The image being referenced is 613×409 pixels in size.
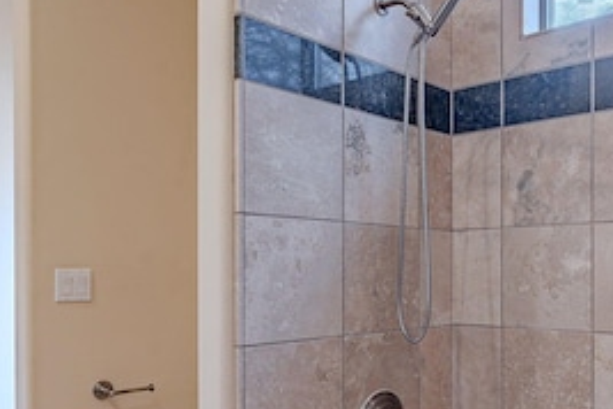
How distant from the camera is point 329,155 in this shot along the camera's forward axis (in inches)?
62.2

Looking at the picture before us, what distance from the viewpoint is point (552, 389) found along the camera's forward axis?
1542 mm

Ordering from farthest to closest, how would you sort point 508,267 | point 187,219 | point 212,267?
1. point 187,219
2. point 508,267
3. point 212,267

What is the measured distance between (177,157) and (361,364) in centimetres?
143

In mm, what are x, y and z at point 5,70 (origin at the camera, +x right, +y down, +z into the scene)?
(-1353, -611, 3519)

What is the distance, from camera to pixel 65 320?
92.4 inches

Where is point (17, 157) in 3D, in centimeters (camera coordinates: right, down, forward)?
(-90, -13, 238)

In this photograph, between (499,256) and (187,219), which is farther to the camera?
(187,219)

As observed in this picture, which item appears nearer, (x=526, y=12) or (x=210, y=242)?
(x=210, y=242)

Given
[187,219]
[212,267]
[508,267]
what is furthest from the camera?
[187,219]

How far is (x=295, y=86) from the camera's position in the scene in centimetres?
153

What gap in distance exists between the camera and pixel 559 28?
64.6 inches

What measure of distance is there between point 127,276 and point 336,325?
1.22 m

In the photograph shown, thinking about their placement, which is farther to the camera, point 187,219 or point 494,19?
point 187,219

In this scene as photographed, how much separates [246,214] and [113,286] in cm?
124

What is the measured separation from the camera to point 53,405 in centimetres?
227

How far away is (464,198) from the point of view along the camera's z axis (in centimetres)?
183

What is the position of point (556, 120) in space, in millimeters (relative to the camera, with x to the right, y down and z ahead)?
(710, -245, 1613)

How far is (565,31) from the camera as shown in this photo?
5.33 ft

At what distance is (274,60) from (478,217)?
0.74 m

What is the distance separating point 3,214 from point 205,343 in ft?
7.70

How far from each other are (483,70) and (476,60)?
0.04 m

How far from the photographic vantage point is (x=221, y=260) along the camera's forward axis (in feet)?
4.66
